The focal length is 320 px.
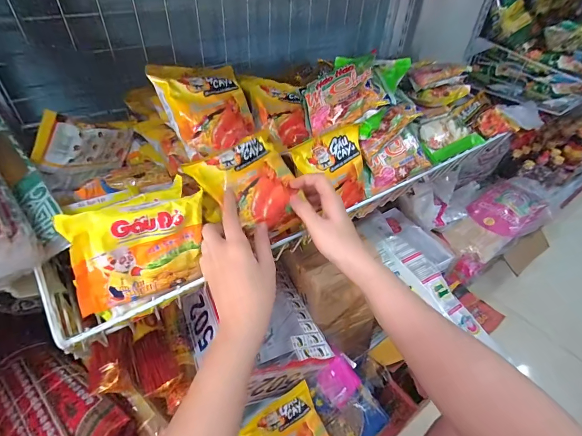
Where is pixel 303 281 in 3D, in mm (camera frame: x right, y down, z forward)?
(24, 116, 582)

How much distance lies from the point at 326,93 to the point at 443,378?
39.4 cm

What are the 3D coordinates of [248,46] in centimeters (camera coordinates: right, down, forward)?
(-8.9, -35.7, 66.2)

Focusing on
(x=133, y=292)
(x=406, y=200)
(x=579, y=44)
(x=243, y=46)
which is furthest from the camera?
(x=579, y=44)

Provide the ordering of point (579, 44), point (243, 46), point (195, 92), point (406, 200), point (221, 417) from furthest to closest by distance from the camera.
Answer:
point (579, 44), point (406, 200), point (243, 46), point (195, 92), point (221, 417)

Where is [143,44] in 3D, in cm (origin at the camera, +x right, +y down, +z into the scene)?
(-25.3, -29.8, 54.7)

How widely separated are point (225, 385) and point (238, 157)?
25.3 centimetres

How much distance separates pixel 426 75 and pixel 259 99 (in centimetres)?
31.5

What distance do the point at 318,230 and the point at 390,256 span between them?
1.318 ft

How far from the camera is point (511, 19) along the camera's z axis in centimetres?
100.0

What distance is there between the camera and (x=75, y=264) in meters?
0.296

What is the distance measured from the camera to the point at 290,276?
65.0cm

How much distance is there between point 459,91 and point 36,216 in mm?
712

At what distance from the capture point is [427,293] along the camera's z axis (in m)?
0.642

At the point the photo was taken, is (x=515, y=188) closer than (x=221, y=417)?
No

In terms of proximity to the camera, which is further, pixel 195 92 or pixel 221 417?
pixel 195 92

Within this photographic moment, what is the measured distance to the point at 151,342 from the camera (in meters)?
0.482

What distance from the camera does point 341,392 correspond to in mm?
511

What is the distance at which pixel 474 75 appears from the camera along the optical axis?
3.698ft

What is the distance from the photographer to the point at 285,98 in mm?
503

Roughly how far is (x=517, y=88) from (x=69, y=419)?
1381 millimetres

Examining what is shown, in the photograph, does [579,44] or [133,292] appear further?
[579,44]

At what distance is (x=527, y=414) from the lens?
0.229 metres
